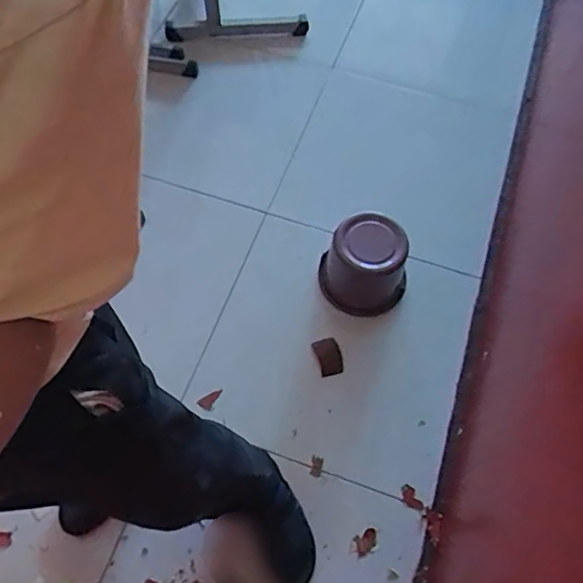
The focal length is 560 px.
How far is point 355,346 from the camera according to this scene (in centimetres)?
138.5

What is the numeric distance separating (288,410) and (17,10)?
124.1 centimetres

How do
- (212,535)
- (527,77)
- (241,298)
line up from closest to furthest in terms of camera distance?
(212,535), (527,77), (241,298)

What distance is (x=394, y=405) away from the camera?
1.348 meters

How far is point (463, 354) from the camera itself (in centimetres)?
141.6

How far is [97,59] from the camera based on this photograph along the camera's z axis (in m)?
0.184

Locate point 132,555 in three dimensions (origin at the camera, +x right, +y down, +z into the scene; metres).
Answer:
(-0.330, 0.547, 1.166)

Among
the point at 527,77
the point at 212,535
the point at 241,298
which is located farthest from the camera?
the point at 241,298

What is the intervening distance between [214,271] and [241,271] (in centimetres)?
8.5

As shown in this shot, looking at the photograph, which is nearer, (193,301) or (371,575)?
(371,575)

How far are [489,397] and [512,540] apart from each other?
0.321 meters

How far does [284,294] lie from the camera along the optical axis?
1.501 meters

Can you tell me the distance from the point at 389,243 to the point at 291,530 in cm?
65.8

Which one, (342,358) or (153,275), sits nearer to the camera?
(342,358)

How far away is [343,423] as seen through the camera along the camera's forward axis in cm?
131.7

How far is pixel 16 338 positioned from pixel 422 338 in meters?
1.262

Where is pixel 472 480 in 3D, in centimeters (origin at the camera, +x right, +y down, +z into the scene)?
(40.8, 42.5, 126.9)

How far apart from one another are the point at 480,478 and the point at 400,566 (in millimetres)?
270

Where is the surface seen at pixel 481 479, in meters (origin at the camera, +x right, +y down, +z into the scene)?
(0.429, 0.423, 1.269)

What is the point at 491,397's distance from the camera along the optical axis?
136.3 centimetres

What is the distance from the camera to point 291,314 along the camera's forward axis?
1.471 metres

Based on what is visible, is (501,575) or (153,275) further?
(153,275)

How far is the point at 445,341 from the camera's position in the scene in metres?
1.449
